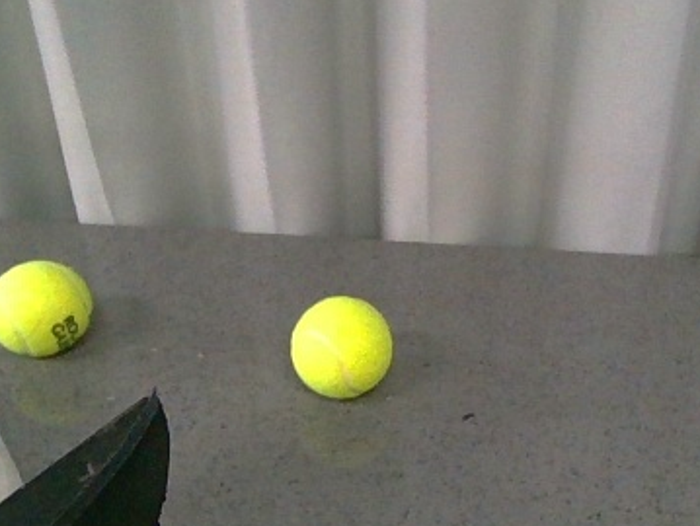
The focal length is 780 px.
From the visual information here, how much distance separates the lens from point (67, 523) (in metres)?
0.08

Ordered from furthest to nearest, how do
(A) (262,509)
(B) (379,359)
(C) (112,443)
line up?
(B) (379,359) → (A) (262,509) → (C) (112,443)

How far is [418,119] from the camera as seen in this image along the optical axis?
0.65 meters

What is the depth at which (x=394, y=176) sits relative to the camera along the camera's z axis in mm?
698

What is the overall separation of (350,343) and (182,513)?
142mm

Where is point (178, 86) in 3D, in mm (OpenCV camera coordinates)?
(-153, -159, 712)

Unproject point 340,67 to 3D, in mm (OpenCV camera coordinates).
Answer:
(-8, -172, 681)

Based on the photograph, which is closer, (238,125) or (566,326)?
(566,326)

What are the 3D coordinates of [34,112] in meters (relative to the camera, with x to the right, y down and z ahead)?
(-0.292, -0.141, 0.744)

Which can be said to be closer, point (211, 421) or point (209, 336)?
point (211, 421)

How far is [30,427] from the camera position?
52.6cm

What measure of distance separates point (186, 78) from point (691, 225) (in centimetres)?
48.6

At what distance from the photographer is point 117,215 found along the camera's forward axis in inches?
30.17

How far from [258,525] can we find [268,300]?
23.5 cm

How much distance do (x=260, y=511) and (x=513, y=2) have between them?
16.98 inches

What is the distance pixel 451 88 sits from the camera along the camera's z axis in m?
0.64

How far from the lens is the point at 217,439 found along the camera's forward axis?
0.51 metres

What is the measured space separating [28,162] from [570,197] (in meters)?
0.52

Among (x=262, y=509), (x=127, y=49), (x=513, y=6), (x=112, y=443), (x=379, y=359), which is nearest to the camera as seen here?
(x=112, y=443)

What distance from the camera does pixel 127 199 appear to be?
0.76 metres

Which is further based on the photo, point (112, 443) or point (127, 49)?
point (127, 49)

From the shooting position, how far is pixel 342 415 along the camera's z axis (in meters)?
0.52

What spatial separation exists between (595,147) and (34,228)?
1.753 ft
